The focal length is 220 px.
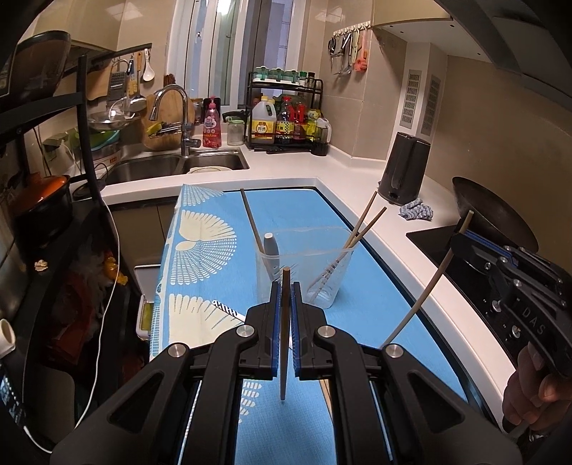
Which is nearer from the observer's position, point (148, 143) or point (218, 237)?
point (218, 237)

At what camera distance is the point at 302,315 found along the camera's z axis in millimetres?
93

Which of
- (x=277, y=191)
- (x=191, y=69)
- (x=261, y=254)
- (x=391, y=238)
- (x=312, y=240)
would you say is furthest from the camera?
(x=191, y=69)

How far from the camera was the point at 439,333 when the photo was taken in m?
0.329

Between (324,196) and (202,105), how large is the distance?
0.836 m

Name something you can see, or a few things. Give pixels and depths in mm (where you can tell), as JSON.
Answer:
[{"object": "grey-handled utensil", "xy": [270, 247], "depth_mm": 269}, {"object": "kettle", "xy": [404, 167], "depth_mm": 601}, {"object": "blue patterned mat", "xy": [200, 250], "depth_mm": 477}, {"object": "clear plastic cup", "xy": [308, 265]}, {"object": "sink", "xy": [171, 164], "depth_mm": 961}]

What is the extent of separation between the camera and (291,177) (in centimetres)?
78.0

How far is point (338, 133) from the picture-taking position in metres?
0.993

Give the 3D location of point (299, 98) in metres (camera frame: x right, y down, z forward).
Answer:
(0.070, -0.745, 1.055)

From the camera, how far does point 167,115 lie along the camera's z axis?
2.977 feet

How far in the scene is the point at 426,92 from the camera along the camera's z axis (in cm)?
66.4

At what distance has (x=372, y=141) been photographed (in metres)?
0.903

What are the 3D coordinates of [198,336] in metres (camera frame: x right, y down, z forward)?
(-0.143, 0.169, 0.310)

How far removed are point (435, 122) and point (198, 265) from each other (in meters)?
1.118

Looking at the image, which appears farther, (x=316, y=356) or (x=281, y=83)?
(x=281, y=83)

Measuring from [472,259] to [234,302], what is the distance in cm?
37.0

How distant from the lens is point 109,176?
28.83 inches

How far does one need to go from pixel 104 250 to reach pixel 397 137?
1154mm
